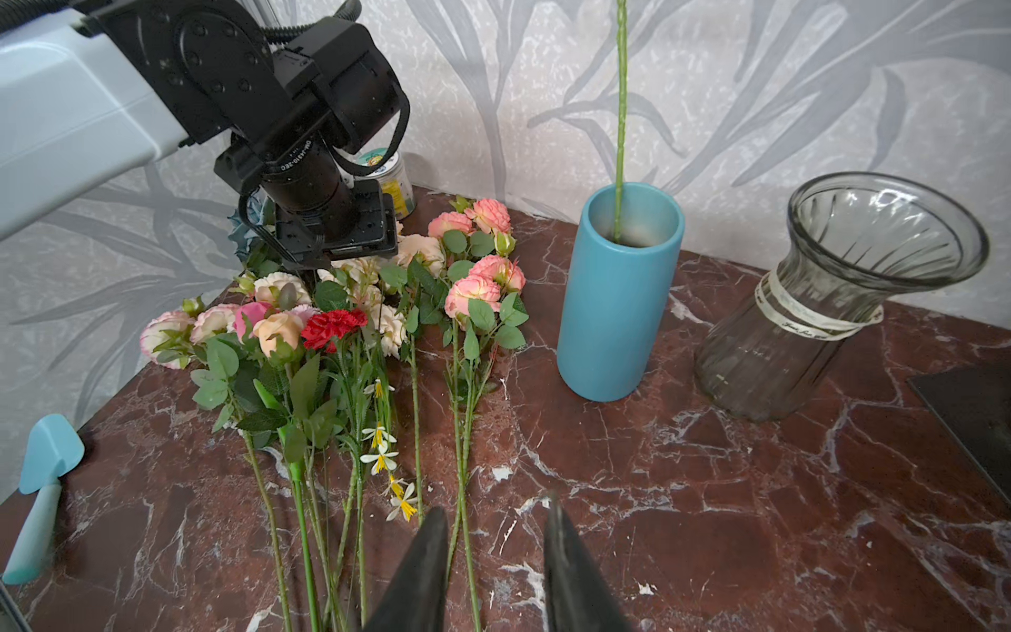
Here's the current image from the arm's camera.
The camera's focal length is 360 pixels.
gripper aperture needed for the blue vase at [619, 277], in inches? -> The blue vase at [619, 277]: about 3.2in.
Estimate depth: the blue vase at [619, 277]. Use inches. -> About 10.1in from the camera.
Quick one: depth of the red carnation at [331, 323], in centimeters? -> Approximately 40.2cm.
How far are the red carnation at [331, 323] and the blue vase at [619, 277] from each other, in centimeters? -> About 31.2cm.
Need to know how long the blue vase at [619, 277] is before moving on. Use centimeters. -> It's about 21.4cm long.
